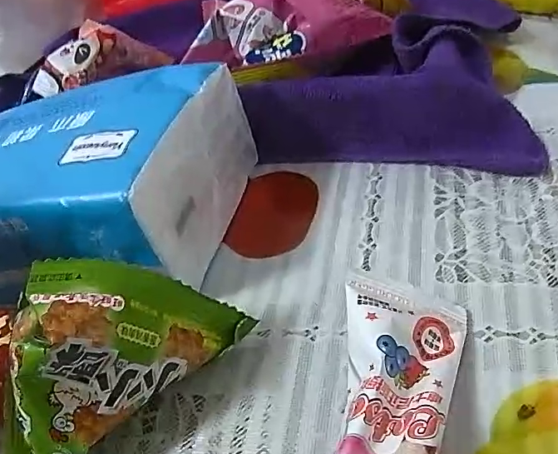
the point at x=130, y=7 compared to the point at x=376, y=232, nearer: The point at x=376, y=232
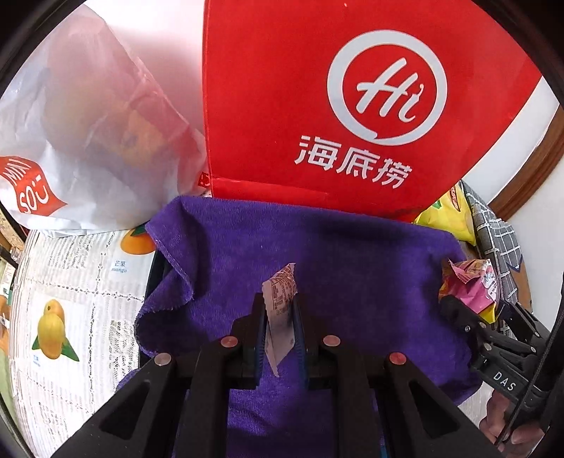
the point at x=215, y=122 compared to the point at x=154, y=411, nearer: The point at x=154, y=411
